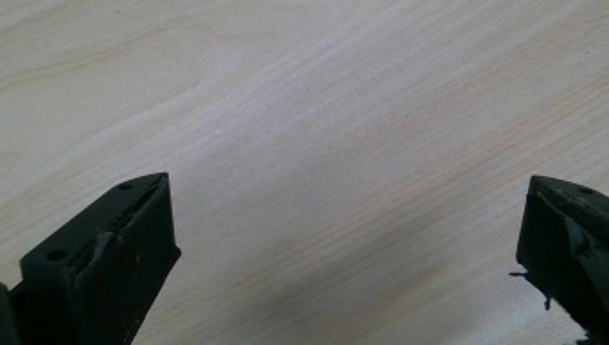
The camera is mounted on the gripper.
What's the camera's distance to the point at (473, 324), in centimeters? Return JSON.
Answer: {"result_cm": 12}
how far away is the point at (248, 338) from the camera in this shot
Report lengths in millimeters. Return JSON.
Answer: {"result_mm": 126}
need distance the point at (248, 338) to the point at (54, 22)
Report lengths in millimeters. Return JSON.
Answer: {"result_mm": 144}
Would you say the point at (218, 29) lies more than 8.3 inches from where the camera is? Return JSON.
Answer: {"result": false}
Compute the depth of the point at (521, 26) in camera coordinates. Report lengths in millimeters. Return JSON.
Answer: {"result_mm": 144}
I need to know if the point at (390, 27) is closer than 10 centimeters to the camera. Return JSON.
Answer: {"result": false}
